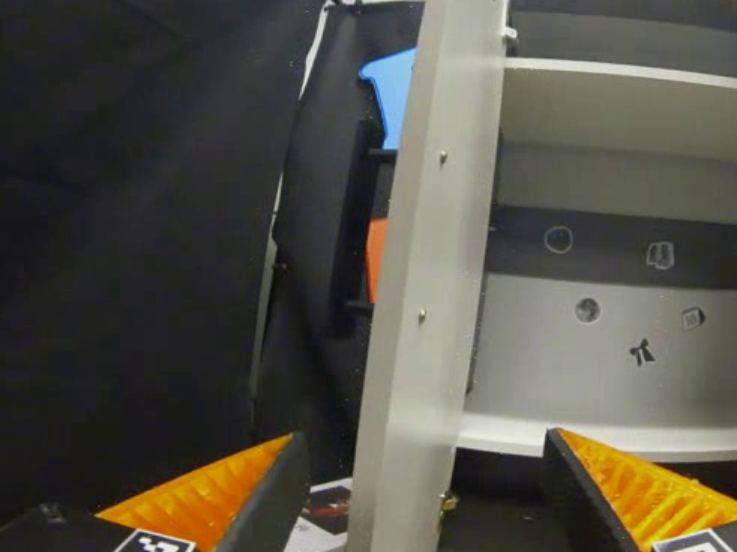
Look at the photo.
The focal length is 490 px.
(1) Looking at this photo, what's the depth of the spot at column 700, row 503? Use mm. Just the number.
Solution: 83
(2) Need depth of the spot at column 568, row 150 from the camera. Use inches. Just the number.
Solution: 25.4
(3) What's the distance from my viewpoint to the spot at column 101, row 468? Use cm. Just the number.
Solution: 72.6
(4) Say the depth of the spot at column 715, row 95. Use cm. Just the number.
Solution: 38.7
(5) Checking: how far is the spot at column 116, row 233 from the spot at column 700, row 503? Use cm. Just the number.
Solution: 83.4
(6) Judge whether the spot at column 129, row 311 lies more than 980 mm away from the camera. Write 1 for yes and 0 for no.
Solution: 0
